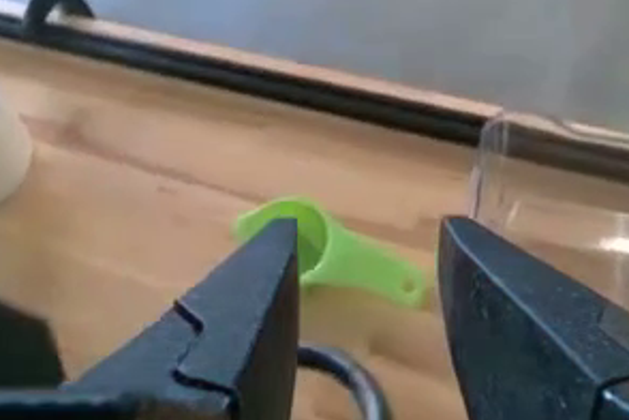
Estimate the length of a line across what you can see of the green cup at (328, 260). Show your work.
Real span ≈ 4.5 cm
Edges: (314, 284), (348, 230)
Span in pixels = √((348 − 314)² + (284 − 230)²) = 64 px
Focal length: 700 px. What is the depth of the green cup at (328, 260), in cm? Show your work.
Distance = focal length × real span / span in pixels = 700 × 4.5 / 64 = 49.2 cm
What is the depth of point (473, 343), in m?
0.090
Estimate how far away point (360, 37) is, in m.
1.752
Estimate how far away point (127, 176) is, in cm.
59.0
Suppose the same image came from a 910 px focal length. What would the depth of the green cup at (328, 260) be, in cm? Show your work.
Distance = focal length × real span / span in pixels = 910 × 4.5 / 64 = 64.0 cm
